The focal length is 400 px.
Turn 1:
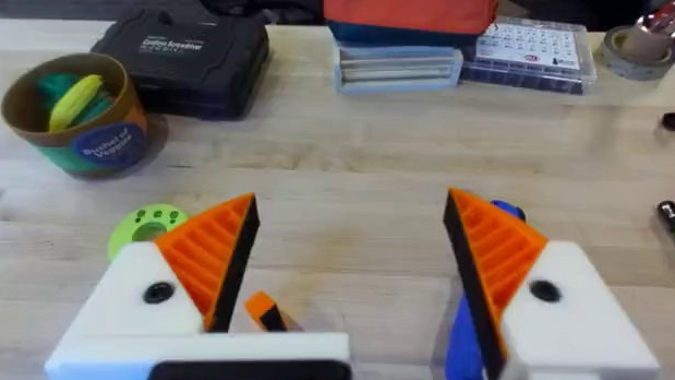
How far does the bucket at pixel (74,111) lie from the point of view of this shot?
about 460 mm
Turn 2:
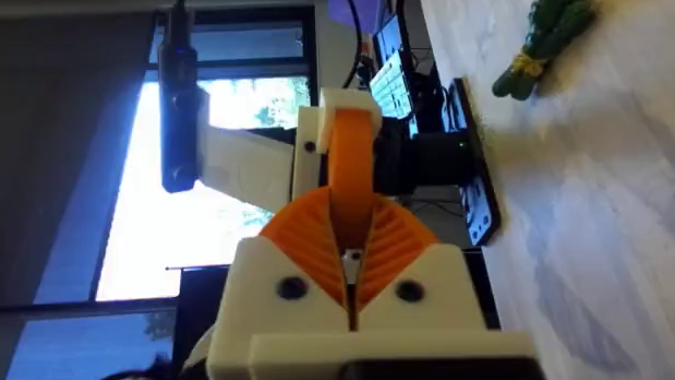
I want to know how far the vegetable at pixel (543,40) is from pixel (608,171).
about 98 mm
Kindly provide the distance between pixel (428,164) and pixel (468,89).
about 107 mm
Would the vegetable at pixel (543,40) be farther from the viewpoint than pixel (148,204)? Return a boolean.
false
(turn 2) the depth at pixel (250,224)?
about 2588 mm
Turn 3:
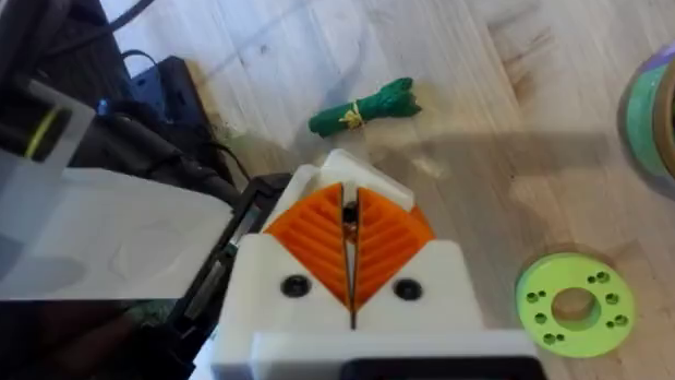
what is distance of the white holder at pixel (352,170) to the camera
about 215 mm
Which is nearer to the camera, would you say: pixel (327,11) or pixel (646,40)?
pixel (646,40)
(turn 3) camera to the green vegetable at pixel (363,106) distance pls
about 358 mm
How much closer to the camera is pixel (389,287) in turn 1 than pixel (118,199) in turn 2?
2166 mm
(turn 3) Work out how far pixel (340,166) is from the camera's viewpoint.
about 213 mm
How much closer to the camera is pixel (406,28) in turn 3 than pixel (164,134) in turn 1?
194 mm
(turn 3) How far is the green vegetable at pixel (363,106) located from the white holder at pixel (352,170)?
about 158 mm
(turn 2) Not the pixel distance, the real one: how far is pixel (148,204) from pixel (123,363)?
about 940 mm
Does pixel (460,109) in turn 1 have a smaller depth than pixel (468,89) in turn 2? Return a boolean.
false
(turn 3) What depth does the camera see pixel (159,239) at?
about 189 mm
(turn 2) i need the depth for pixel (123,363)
about 2165 mm
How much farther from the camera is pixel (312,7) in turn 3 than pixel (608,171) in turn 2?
146 mm
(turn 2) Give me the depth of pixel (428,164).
about 446 mm
